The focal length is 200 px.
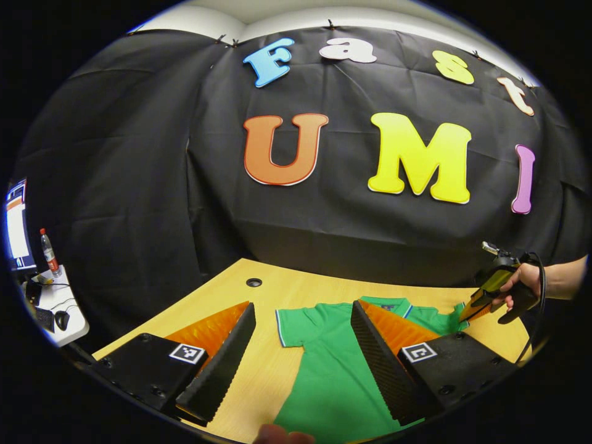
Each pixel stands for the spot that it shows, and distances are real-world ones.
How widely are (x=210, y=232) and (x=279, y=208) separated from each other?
0.363m

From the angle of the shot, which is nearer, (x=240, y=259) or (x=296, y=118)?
(x=296, y=118)

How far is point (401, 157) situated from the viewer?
20.93 inches

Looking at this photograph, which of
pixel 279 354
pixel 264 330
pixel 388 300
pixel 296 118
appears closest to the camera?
pixel 279 354

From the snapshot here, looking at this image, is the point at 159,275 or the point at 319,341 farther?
the point at 159,275

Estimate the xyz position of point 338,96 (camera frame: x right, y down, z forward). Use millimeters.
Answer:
(146, -524, 573)

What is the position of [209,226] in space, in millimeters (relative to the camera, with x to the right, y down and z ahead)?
(-386, 22, 817)

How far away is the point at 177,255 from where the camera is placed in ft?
2.450

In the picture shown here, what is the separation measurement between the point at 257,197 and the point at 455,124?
79.7cm

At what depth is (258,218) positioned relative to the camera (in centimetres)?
73.1

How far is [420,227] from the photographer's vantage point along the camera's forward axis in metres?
0.546

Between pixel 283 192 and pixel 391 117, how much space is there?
19.25 inches

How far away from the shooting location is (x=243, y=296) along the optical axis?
52.8 cm

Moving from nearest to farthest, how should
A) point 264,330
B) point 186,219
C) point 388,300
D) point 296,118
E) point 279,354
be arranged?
point 279,354 → point 264,330 → point 388,300 → point 296,118 → point 186,219

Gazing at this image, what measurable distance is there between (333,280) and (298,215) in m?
0.285

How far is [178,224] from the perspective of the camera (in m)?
0.741

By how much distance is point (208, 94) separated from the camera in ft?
2.157

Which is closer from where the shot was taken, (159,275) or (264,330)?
(264,330)

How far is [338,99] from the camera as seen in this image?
1.883ft

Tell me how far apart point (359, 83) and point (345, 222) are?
0.596 meters

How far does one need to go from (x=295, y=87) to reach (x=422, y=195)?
668 mm

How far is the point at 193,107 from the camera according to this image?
0.664 metres

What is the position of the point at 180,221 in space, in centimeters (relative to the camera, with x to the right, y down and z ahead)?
(-49.7, -0.4, 74.8)
